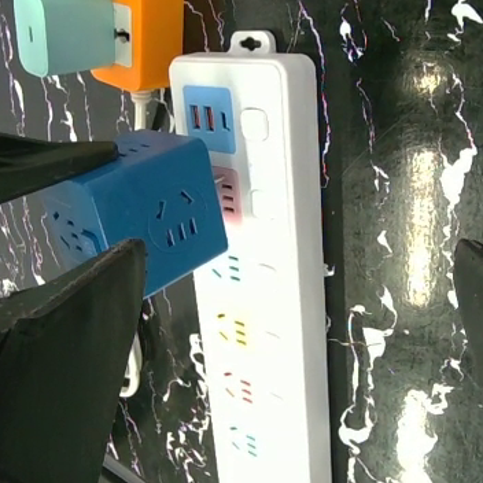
Q: If the wrist rolled 180 degrees so the camera is upside down, would the blue plug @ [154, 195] show up to the left or right of the power strip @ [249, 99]?
A: right
Q: Reading the picture as a north-up map, is the power strip further north than the blue plug?
A: yes
Q: Which side of the power strip needs a block so the blue plug can't slide sideways into it, left or right, from the camera's view?
A: left
Q: If pixels are streamed from the bottom row upward, does the blue plug arrive after the power strip?
A: no
